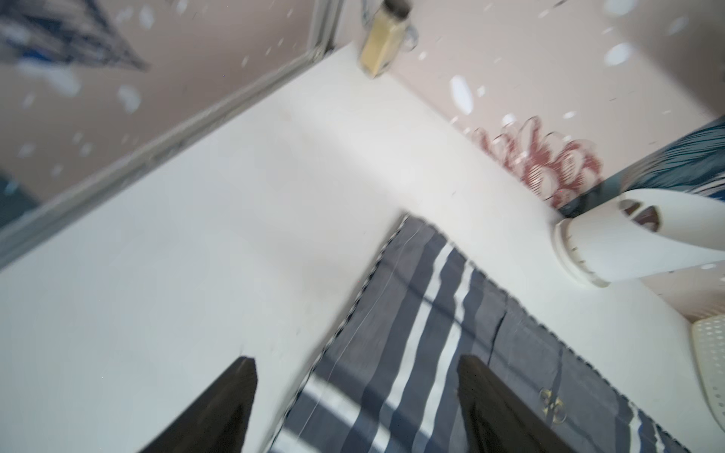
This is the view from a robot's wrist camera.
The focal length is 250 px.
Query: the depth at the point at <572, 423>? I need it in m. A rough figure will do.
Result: 0.30
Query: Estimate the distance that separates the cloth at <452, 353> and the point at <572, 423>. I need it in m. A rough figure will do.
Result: 0.17
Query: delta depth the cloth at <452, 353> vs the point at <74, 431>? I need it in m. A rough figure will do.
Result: 0.11
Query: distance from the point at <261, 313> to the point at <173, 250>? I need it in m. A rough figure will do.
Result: 0.10
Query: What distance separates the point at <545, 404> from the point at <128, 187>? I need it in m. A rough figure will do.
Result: 0.50
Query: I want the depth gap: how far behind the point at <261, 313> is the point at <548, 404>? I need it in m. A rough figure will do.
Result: 0.06
